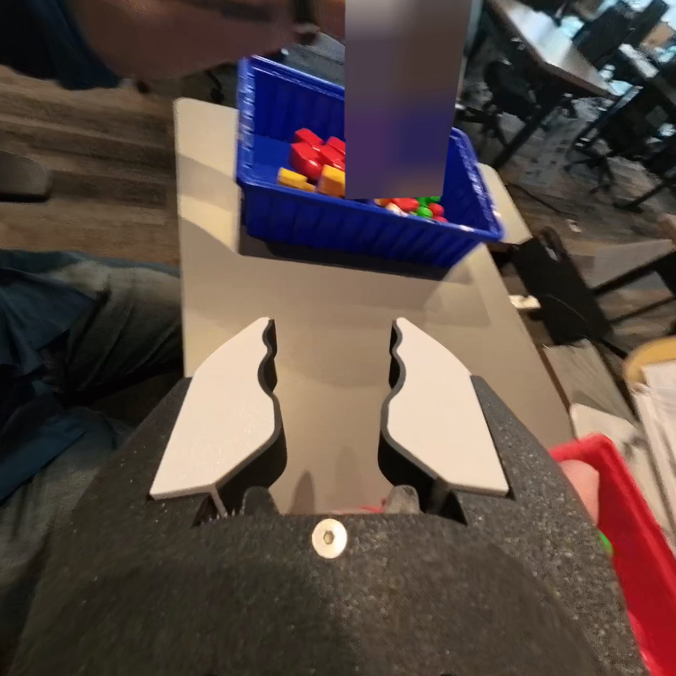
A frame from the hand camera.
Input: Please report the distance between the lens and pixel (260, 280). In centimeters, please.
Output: Somewhere near 39.3 cm.
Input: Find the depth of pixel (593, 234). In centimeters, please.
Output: Pixel (593, 234) sits about 274.8 cm away.
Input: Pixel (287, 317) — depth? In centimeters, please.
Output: Looks like 38.4 cm.
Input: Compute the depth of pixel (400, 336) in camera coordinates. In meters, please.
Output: Approximately 0.111 m.
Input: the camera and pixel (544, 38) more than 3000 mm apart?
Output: No.
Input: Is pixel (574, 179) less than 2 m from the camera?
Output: No.
